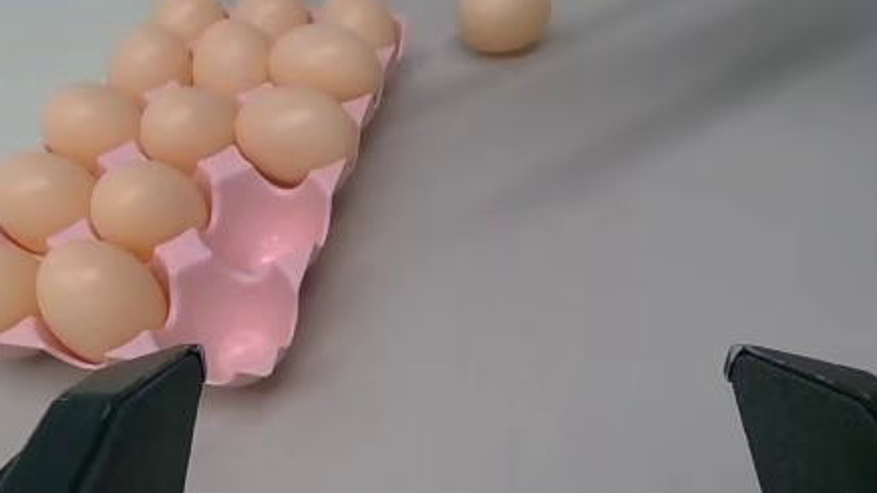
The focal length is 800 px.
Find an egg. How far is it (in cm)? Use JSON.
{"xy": [505, 13], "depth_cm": 37.8}
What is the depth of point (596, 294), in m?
0.289
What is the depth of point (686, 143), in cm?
33.8
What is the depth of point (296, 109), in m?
0.307
